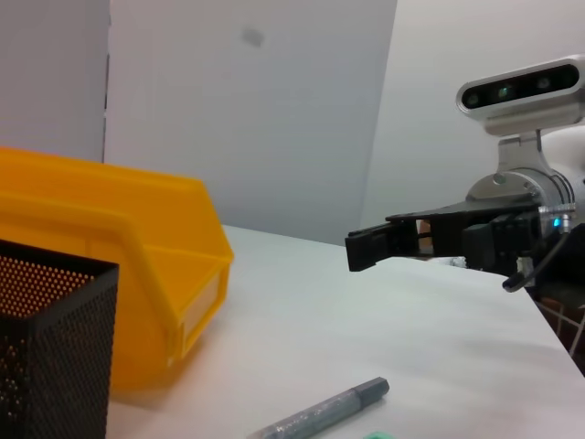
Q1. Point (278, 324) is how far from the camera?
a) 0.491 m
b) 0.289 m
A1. a

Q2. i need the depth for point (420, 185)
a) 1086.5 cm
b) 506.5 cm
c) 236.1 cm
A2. c

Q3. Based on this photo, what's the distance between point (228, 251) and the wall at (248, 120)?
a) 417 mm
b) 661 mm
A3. a

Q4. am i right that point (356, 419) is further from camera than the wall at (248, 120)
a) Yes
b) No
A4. b

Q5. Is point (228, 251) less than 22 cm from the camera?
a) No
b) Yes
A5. a

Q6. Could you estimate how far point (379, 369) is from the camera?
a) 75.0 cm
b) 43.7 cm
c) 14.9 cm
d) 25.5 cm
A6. b

